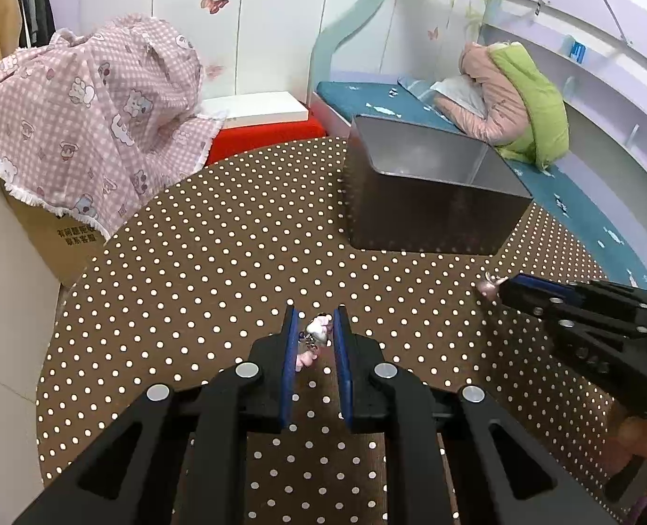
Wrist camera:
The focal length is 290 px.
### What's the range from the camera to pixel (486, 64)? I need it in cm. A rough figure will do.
Approx. 94 centimeters.

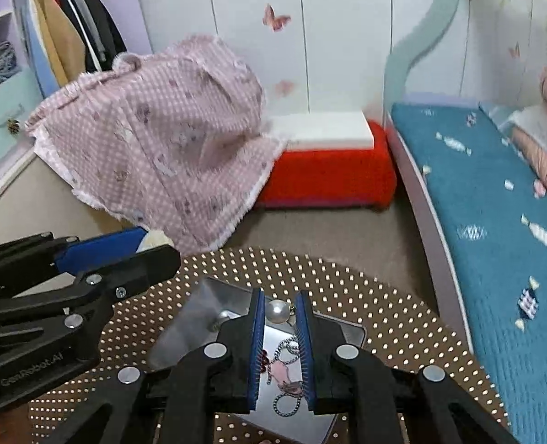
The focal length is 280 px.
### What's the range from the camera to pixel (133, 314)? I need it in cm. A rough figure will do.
Approx. 29 centimeters.

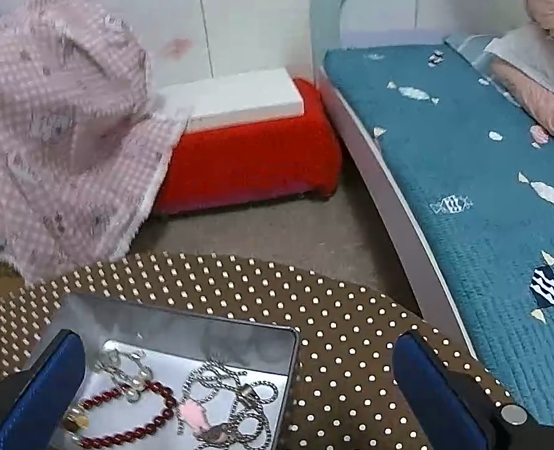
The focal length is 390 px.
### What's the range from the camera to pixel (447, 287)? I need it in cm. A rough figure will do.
Approx. 63 centimeters.

